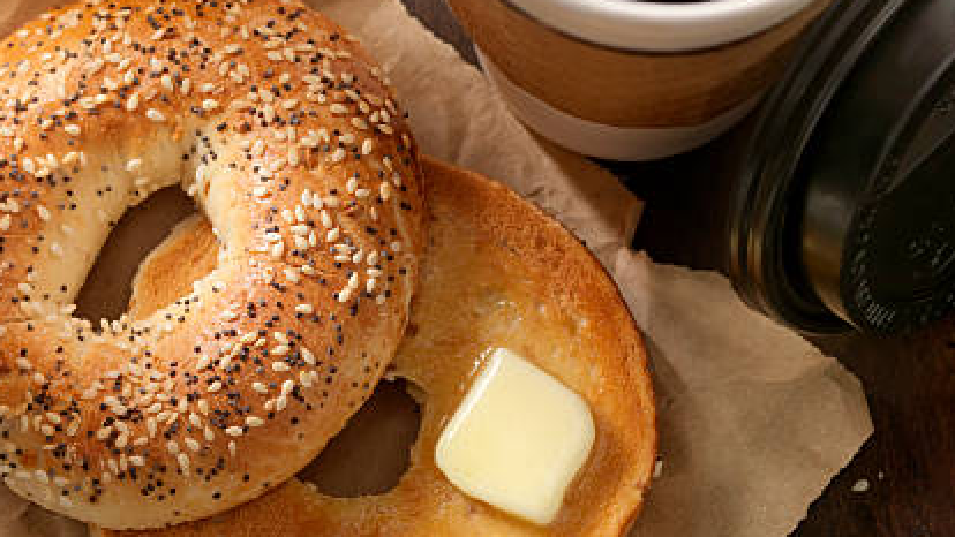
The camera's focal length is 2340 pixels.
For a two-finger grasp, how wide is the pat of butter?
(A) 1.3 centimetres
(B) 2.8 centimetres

B

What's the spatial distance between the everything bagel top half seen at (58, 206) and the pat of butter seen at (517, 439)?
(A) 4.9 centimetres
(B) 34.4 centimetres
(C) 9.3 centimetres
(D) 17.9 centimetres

C

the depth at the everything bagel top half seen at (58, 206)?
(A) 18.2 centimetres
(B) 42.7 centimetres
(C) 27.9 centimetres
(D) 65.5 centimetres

B

